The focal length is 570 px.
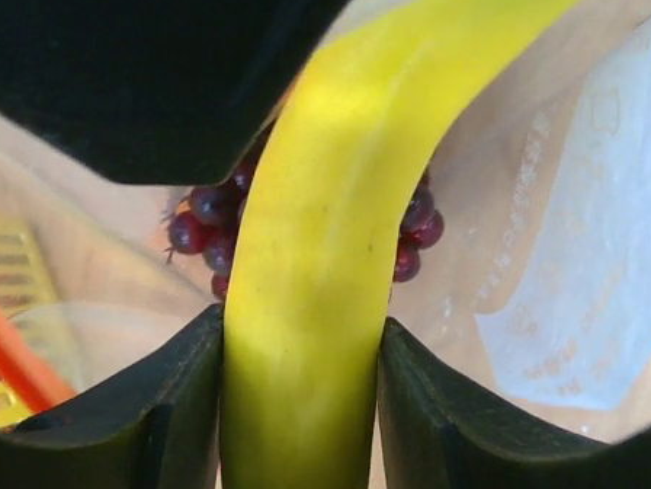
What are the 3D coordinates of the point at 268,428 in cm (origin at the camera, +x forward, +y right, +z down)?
(11.4, -1.2, 3.7)

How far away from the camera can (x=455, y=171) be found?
26.8 cm

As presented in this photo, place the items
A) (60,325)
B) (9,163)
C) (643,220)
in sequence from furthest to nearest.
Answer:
(9,163)
(60,325)
(643,220)

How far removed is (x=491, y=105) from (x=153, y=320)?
0.231 metres

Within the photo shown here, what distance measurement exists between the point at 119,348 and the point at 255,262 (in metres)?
0.284

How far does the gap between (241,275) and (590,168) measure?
0.610 ft

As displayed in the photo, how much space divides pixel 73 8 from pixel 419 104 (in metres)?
0.086

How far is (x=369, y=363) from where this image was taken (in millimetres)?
120

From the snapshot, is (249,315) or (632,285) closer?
(249,315)

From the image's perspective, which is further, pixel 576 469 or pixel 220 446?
pixel 220 446

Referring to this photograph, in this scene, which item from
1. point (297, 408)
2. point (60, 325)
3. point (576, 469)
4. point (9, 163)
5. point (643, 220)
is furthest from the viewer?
point (9, 163)

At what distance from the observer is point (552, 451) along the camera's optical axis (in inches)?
2.57

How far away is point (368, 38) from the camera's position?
110mm

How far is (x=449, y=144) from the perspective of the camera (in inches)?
10.56

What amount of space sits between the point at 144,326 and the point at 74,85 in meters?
0.334

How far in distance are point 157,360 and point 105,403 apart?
0.071 ft

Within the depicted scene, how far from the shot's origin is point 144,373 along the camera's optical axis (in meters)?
0.097

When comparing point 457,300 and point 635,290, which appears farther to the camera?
point 457,300

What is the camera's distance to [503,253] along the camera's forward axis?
0.260 m

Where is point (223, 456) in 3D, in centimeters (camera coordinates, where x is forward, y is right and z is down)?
(12.4, -2.3, 4.7)

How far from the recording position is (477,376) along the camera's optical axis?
0.268 m

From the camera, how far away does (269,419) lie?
114 mm

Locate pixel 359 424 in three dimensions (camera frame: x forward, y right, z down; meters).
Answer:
(0.120, 0.007, 0.038)
